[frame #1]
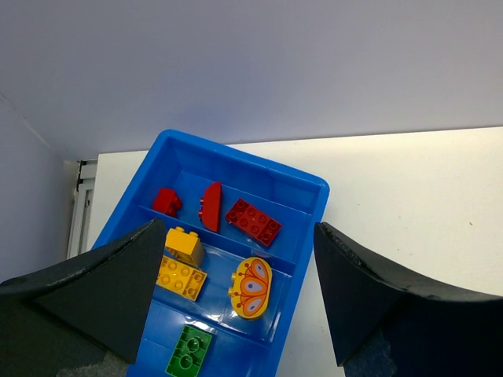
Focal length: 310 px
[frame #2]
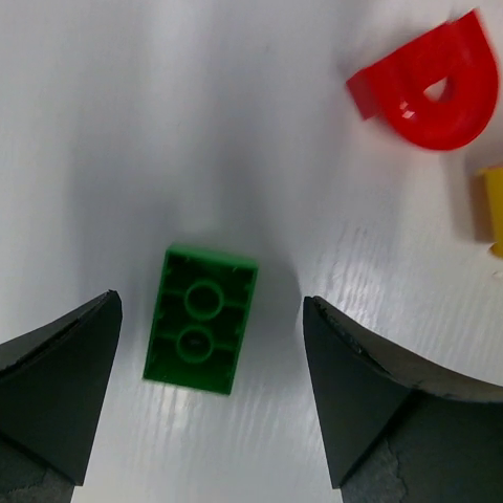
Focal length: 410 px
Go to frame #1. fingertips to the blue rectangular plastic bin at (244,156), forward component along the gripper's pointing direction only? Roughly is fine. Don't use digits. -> one hundred sixty-three millimetres
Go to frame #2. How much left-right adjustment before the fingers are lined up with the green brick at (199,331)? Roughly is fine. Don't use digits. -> left by four millimetres
